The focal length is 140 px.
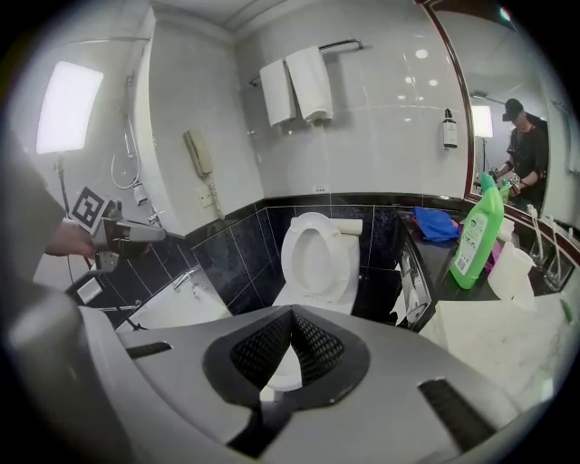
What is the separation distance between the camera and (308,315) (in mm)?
86

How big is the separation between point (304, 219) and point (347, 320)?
55.2 cm

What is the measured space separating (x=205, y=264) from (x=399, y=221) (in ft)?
3.18

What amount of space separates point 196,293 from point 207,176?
2.949 ft

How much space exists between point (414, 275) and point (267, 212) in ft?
2.96

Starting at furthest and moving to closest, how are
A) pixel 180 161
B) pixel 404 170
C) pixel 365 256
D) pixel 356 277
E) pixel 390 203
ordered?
pixel 365 256, pixel 356 277, pixel 390 203, pixel 404 170, pixel 180 161

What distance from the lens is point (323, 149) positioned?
626 mm

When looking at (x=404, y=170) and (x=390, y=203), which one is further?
(x=390, y=203)

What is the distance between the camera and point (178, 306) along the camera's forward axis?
30.80 inches

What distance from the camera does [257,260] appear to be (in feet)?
3.07

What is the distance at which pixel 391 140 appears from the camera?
1.520ft

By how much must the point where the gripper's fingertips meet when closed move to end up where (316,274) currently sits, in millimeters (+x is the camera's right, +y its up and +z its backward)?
(140, -167, -584)

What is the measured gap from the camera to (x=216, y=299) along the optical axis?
0.76 m

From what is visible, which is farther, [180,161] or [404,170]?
[404,170]

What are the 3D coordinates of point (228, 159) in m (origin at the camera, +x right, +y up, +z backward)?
(-0.341, 0.395, -0.658)

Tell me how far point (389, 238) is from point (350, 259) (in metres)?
0.31

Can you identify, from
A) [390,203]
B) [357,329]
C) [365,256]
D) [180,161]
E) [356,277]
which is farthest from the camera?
[365,256]

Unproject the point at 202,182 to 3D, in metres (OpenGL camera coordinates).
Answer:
(-0.409, 0.229, -0.546)

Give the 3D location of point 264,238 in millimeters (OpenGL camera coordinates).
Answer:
(-198, -49, -982)

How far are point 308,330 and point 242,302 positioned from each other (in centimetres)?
90.7

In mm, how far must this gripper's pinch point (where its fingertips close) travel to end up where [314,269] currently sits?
615

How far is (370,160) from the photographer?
0.55 metres

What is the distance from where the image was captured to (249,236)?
85.1 centimetres

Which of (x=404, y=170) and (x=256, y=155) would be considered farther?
(x=256, y=155)

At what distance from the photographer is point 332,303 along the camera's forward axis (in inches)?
26.36

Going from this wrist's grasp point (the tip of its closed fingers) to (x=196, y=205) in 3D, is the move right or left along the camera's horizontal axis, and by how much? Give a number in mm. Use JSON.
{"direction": "left", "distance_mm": 420}

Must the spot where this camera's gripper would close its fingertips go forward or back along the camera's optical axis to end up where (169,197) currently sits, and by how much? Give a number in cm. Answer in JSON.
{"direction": "forward", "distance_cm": 32.3}
